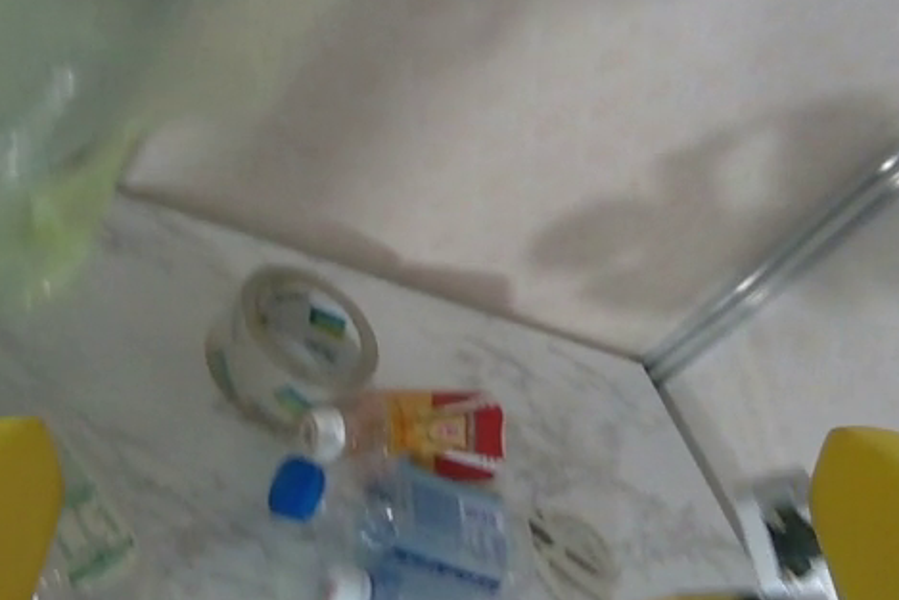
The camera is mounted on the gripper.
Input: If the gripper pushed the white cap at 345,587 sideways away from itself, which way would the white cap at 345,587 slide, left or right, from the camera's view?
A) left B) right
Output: A
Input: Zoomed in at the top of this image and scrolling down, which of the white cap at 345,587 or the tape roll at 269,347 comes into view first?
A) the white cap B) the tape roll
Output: B
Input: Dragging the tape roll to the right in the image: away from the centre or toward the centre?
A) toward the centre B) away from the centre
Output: A
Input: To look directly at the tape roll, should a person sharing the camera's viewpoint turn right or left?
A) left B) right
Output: A
